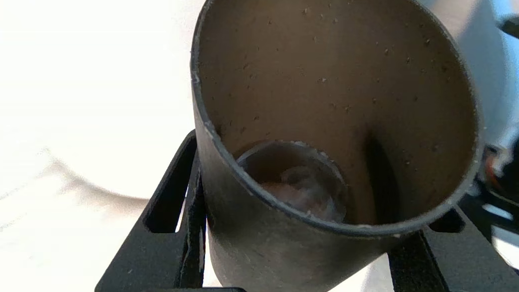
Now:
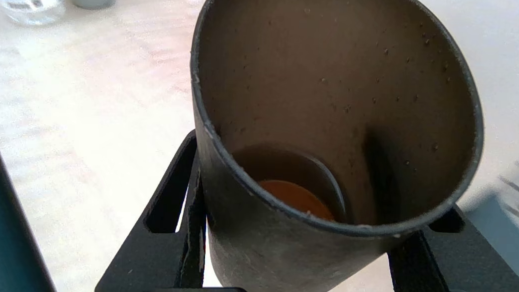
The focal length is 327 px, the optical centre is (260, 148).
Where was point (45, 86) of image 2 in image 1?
out of view
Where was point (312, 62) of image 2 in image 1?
moved
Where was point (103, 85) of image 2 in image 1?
out of view
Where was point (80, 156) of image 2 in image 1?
out of view
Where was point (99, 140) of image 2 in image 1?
out of view
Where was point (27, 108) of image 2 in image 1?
out of view
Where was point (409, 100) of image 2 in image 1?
on the gripper
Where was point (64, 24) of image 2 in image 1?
out of view
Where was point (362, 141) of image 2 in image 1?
on the gripper
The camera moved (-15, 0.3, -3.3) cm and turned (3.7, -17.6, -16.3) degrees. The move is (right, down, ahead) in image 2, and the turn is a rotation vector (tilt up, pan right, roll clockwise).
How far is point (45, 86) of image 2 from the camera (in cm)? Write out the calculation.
In image 1: out of view, so can't triangulate
Depth by eye ≈ 38.6 cm
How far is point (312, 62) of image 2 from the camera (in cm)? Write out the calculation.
In image 1: it moved, so can't triangulate
Depth by eye ≈ 9.9 cm
